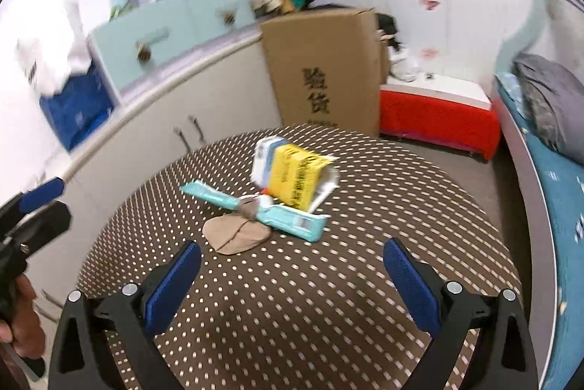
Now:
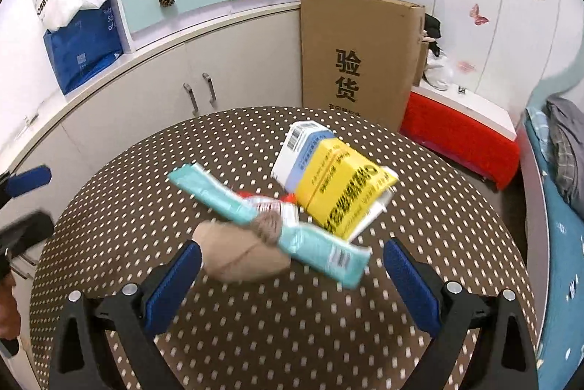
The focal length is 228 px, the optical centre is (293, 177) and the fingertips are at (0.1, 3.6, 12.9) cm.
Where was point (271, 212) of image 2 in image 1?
[250, 199]
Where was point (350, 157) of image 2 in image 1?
[297, 154]
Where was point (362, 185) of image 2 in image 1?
[306, 169]
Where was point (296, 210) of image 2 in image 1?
[270, 198]
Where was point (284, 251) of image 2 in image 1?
[262, 223]
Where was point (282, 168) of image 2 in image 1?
[257, 173]
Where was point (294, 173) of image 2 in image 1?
[265, 174]
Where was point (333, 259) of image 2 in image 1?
[297, 223]
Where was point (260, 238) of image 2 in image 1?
[246, 217]
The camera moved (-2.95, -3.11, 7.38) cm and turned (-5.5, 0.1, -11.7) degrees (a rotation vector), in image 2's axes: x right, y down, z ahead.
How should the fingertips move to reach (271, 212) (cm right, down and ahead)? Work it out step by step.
In image 1: (250, 199)
Lens distortion: small
Without the rotation = (250, 199) rotated by (5.5, -0.1, 11.7) degrees = (248, 168)
Shift in y = 168 − 212 = -44 px
Pixels from centre = 168 − 177 = -9 px
Depth = (focal length × move down − pixels from centre × move ahead) ÷ shift = (228 × (-3.11) − (-9) × 7.38) ÷ (-44) = (-709.08 − (-66.42)) ÷ (-44) = -642.66 ÷ (-44) = 14.6 cm
Right of the camera = (x − centre x) × depth ÷ focal length = (271 − 293) × 14.6 ÷ 228 = -1.4 cm
Down from the camera = (y − centre y) × depth ÷ focal length = (212 − 177) × 14.6 ÷ 228 = 2.2 cm
Offset = (right, down, depth) − fingertips = (-1.4, 2.2, 14.6) − (0.1, 3.6, 12.9) = (-1.5, -1.4, 1.7) cm
Between the fingers? no
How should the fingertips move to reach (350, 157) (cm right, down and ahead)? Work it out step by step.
In image 1: (297, 154)
Lens distortion: small
Without the rotation = (297, 154) rotated by (5.5, -0.1, 11.7) degrees = (304, 133)
Shift in x = 304 − 350 = -46 px
Pixels from centre = 304 − 293 = 11 px
Depth = (focal length × move right − pixels from centre × move ahead) ÷ shift = (228 × (-2.95) − 11 × 7.38) ÷ (-46) = (-672.6 − 81.18) ÷ (-46) = -753.78 ÷ (-46) = 16.4 cm
Right of the camera = (x − centre x) × depth ÷ focal length = (350 − 293) × 16.4 ÷ 228 = 4.1 cm
Down from the camera = (y − centre y) × depth ÷ focal length = (157 − 177) × 16.4 ÷ 228 = -1.4 cm
Offset = (right, down, depth) − fingertips = (4.1, -1.4, 16.4) − (0.1, 3.6, 12.9) = (4.0, -5.0, 3.5) cm
Between the fingers? no
